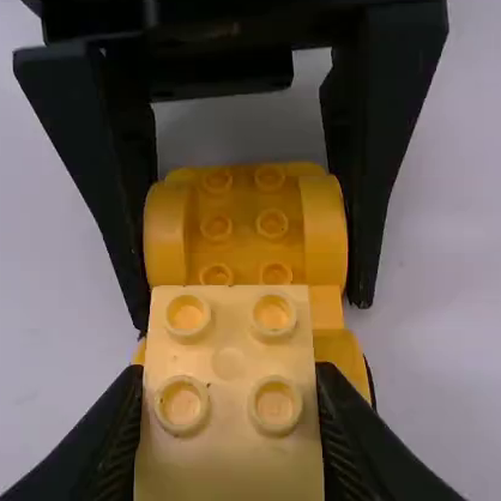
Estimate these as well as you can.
The z-distance from the camera to the yellow block seen at (229,423) is 3.3 inches.
